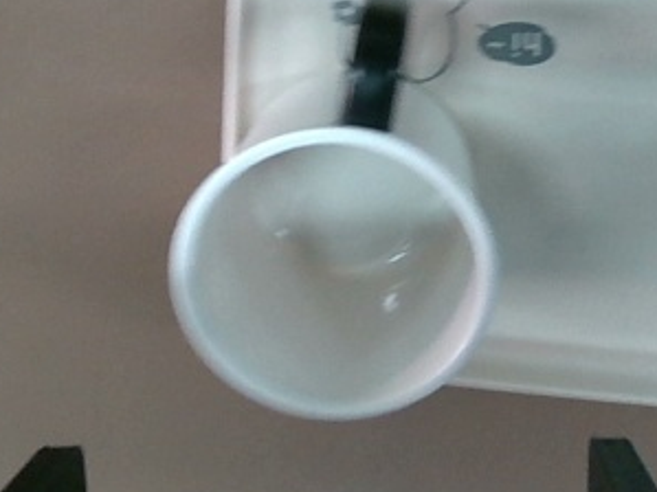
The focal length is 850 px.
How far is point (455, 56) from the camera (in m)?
0.314
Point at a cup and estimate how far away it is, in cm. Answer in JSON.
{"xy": [332, 255], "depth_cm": 33.9}
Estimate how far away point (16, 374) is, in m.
0.365
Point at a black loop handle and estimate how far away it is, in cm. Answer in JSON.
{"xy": [381, 36], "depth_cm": 30.8}
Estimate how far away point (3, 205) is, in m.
0.339
